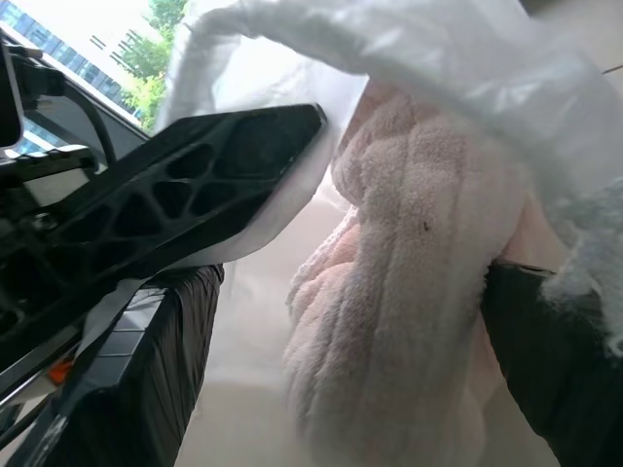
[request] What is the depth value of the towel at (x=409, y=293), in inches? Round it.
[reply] 3 in.
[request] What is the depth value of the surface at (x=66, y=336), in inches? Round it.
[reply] 3 in.
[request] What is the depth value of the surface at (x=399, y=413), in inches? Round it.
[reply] 3 in.
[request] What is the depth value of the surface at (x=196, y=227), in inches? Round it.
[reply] 3 in.
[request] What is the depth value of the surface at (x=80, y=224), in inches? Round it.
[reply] 3 in.
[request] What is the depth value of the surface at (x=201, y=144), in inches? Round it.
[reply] 3 in.
